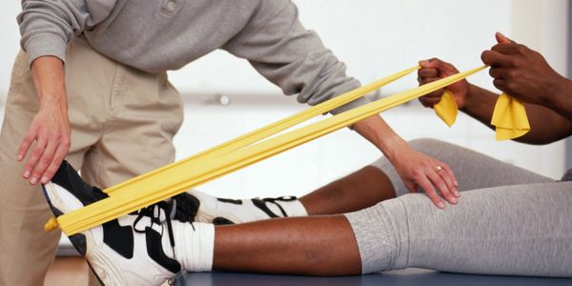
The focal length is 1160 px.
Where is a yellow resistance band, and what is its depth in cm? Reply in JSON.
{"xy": [225, 162], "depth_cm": 230.8}
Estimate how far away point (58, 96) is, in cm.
231.0
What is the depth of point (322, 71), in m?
2.879
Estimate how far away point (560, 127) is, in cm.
290.2
